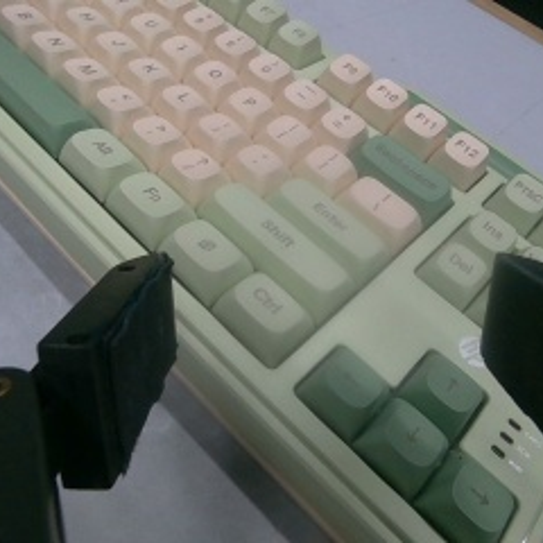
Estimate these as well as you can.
[request] Which way, left or right in the image, would the Ctrl key at <265, 311> be shoved if the arrow keys at <406, 412> were pushed straight into it?
A. right B. left
[reply] B. left
[request] To find the Ctrl key at <265, 311> in the image after spotting the arrow keys at <406, 412>, should I look right or left?
A. left B. right
[reply] A. left
